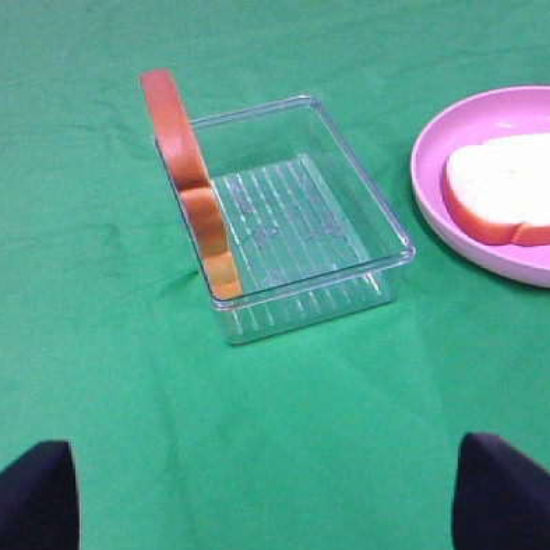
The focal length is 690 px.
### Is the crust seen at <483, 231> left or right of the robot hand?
right

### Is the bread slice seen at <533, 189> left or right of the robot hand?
right

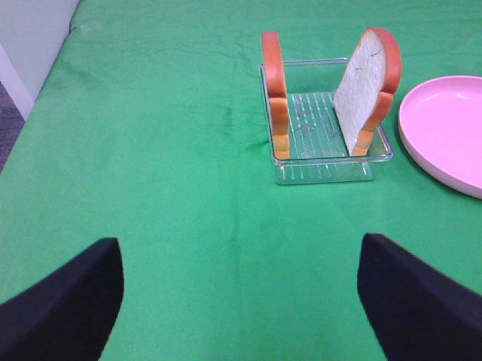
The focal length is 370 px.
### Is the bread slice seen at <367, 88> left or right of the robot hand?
right

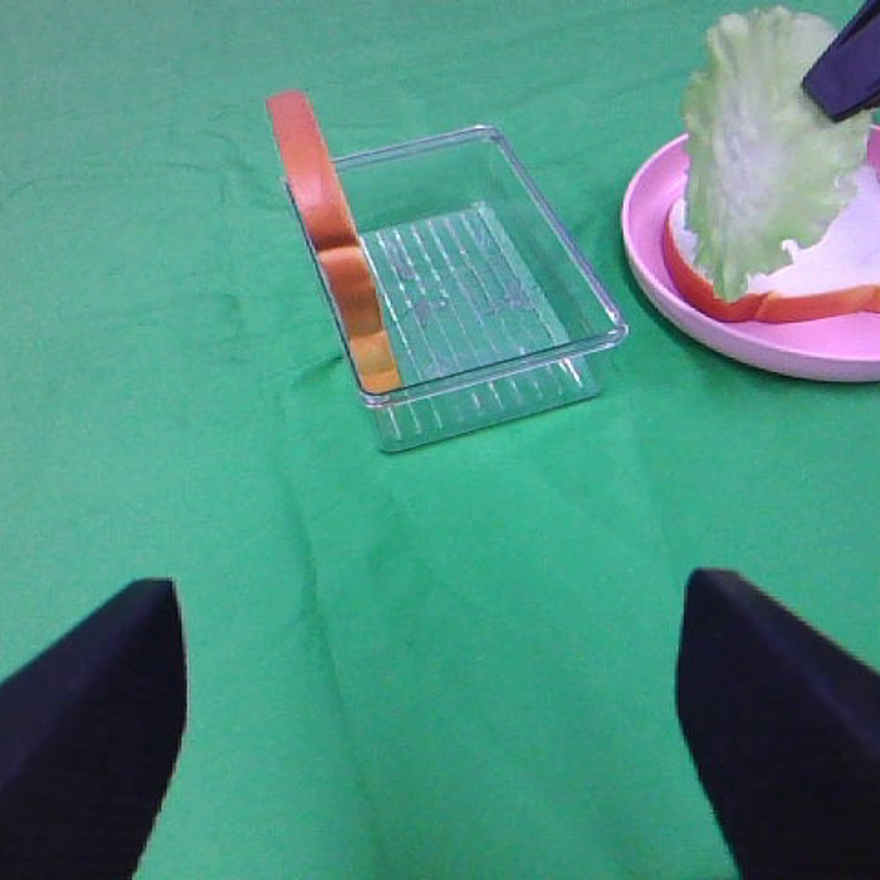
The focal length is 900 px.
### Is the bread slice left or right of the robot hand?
right

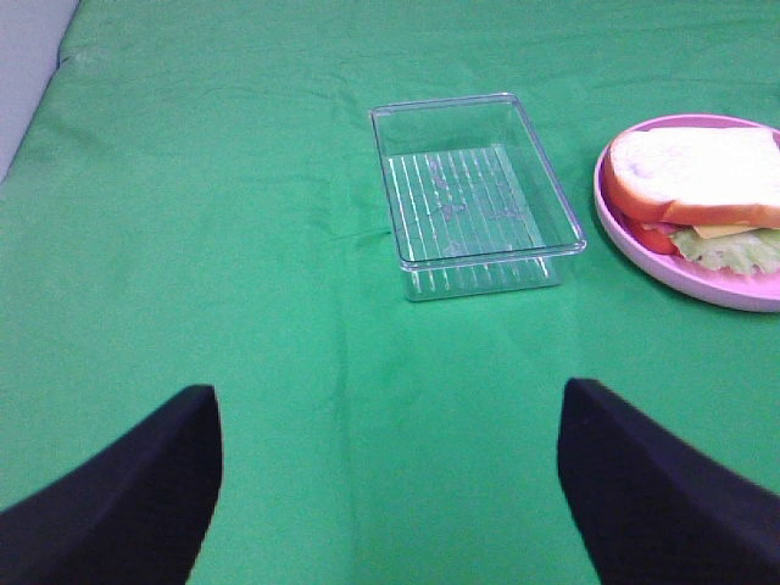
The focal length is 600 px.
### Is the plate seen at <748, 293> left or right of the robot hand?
right

